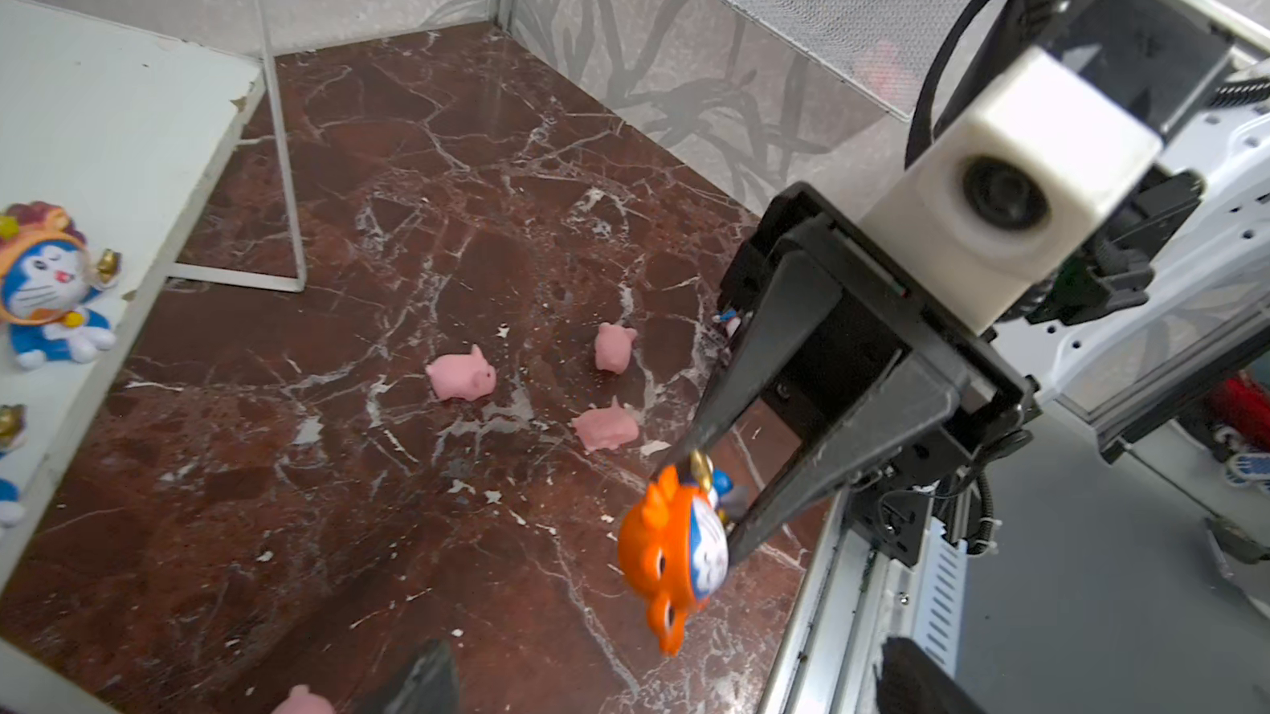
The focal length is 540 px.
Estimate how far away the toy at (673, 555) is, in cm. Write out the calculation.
Real span: about 2.7 cm
Endpoints: (622, 569), (726, 542)
Span in the image = sqrt((726 - 622)^2 + (569 - 542)^2) = 107 px
Distance from the camera = focal length * real span / span in the image = 540 * 2.7 / 107 = 13.6 cm
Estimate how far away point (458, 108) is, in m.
0.634
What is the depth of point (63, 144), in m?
0.227
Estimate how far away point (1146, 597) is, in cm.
55.2
